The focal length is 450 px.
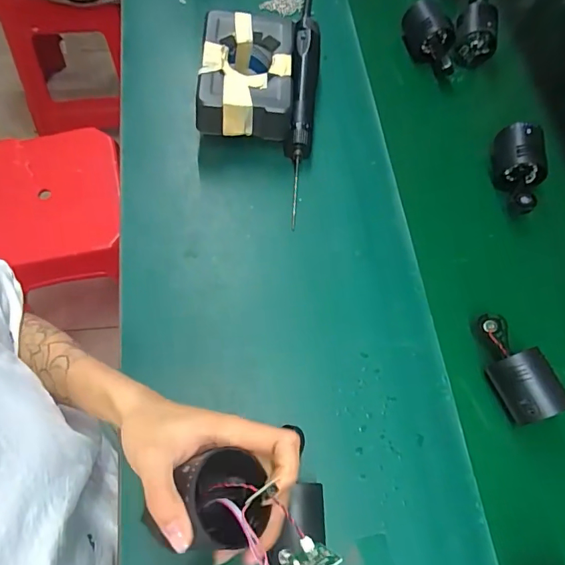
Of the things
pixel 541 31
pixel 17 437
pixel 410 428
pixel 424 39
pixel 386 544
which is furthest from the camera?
pixel 541 31

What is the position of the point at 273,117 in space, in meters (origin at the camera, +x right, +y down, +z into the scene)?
(-0.012, -0.191, 0.535)

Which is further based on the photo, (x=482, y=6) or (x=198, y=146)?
(x=482, y=6)

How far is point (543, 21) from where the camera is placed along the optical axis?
1.122 metres

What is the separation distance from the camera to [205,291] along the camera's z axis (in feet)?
1.664

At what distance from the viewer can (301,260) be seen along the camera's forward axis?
1.748ft

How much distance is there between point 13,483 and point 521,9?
1.416 meters

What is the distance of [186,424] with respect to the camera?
270mm

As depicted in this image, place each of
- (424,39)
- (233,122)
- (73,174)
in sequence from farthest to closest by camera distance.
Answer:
(73,174), (424,39), (233,122)

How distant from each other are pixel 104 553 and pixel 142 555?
37 mm

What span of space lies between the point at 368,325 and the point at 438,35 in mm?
468

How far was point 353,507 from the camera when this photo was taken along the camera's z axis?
1.382 ft

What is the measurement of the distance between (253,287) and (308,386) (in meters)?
0.128

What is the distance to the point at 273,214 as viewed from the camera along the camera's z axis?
554mm

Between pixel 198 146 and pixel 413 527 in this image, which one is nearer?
pixel 413 527

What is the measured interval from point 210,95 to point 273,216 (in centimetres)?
15.4

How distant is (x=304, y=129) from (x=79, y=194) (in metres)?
0.504

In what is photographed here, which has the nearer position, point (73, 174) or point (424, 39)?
point (424, 39)

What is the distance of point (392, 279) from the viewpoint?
0.531 metres

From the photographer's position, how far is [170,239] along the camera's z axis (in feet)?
1.723

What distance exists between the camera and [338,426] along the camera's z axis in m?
0.453

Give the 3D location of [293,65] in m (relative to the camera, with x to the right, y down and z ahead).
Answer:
(0.011, -0.264, 0.570)

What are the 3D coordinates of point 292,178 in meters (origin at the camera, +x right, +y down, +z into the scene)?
(0.011, -0.131, 0.579)
